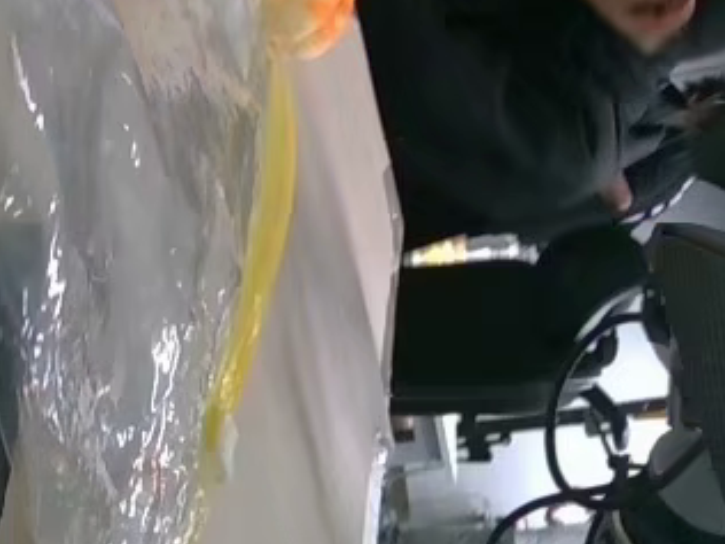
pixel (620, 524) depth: 46.0 centimetres
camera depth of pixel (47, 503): 10.0 centimetres
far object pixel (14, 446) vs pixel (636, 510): pixel (636, 510)
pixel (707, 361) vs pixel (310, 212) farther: pixel (310, 212)
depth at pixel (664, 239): 10.6 centimetres
